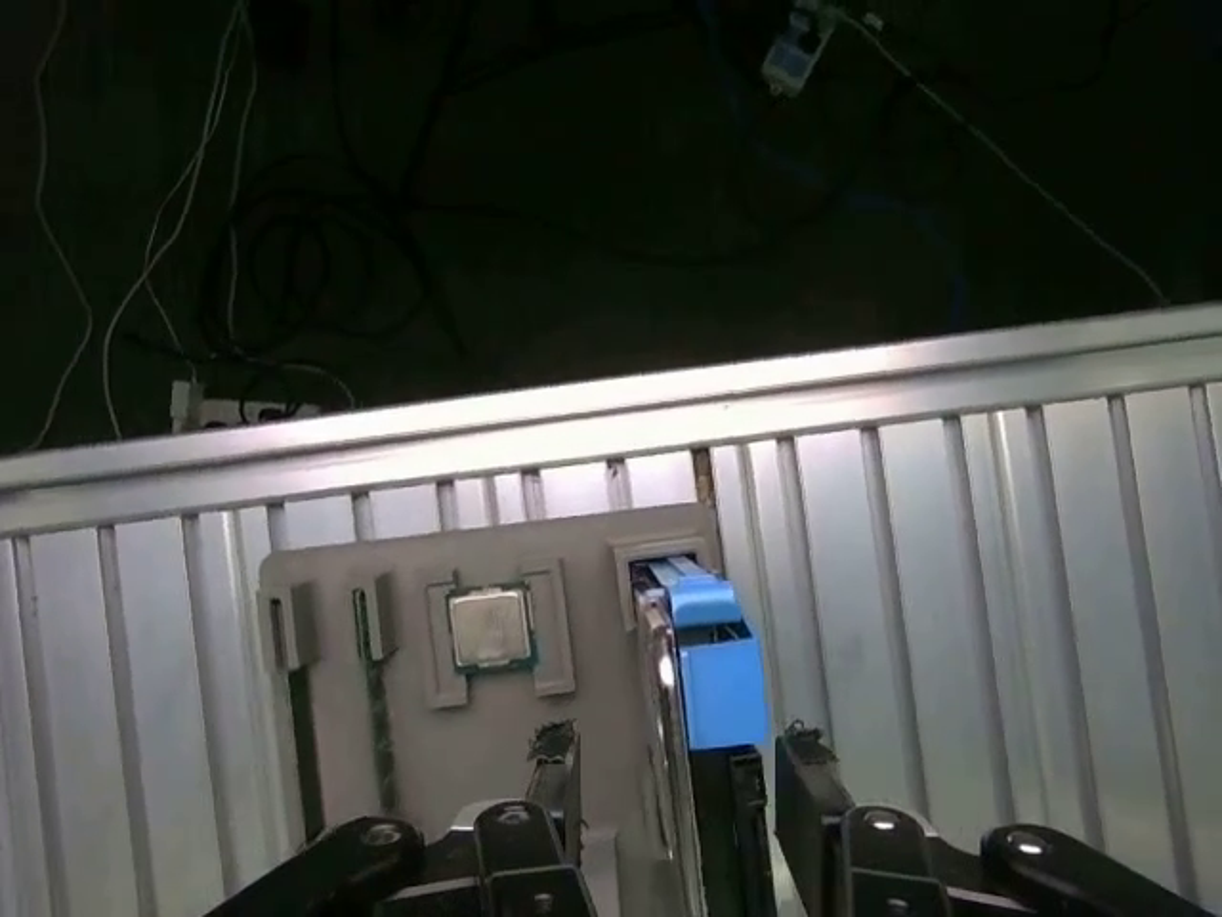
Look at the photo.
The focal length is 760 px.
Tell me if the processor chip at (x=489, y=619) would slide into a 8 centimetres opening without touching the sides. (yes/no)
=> yes
